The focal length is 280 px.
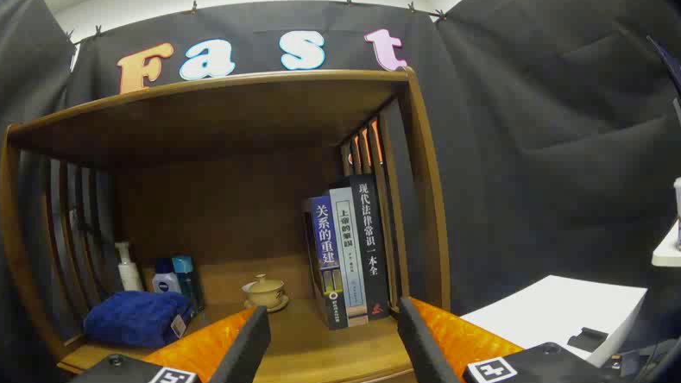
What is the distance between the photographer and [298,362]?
322 mm

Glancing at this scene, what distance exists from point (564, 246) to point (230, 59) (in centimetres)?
155.7

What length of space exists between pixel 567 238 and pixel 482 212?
1.441ft

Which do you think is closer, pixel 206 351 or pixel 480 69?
pixel 206 351

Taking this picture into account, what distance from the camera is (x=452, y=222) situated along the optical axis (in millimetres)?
1154

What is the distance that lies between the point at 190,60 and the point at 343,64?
2.083 ft

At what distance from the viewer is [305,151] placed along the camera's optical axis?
0.680 metres

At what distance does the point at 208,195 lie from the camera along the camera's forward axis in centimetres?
61.2

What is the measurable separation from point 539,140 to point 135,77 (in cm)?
165.0

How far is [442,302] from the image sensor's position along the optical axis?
315mm

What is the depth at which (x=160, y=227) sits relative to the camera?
0.573m

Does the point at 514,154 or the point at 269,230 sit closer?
the point at 269,230

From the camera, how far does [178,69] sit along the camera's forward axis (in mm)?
867

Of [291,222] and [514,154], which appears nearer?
[291,222]

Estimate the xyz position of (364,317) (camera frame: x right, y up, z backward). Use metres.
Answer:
(0.043, -0.245, -0.435)

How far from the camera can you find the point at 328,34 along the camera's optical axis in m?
1.102

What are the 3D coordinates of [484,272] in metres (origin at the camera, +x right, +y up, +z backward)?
(0.670, -0.424, -1.140)
